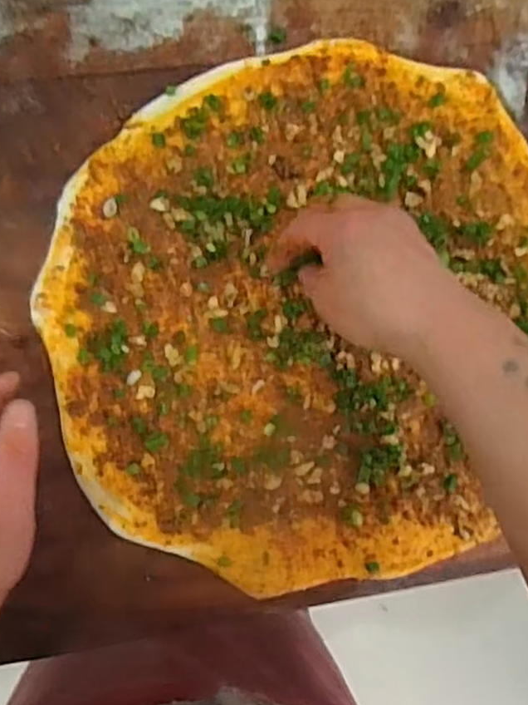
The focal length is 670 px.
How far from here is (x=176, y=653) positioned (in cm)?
57.5

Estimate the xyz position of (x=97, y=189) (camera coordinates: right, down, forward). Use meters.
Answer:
(-0.113, -0.106, 0.458)

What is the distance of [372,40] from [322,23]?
1.51 inches

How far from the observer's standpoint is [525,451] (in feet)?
1.015

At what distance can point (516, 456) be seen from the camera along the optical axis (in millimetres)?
311

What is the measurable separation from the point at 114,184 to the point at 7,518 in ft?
0.782

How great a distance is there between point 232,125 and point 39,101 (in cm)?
13.0

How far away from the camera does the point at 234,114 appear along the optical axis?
0.484 meters

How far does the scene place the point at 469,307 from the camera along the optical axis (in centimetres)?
34.4

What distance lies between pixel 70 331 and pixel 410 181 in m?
0.262

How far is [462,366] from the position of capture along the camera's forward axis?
1.081ft

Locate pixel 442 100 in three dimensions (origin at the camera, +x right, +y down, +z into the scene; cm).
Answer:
(12.6, -17.6, 51.7)

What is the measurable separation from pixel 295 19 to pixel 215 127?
0.336 ft

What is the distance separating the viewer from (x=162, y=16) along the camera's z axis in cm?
49.2

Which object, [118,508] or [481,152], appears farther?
[481,152]

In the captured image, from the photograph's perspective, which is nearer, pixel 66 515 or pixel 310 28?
pixel 66 515

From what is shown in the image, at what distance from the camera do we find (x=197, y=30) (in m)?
0.496

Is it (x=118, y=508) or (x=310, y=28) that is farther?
(x=310, y=28)

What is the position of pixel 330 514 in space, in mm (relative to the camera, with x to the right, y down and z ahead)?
(47, 116, 463)

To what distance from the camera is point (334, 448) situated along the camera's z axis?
0.467 metres

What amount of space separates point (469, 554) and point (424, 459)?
7.8 centimetres
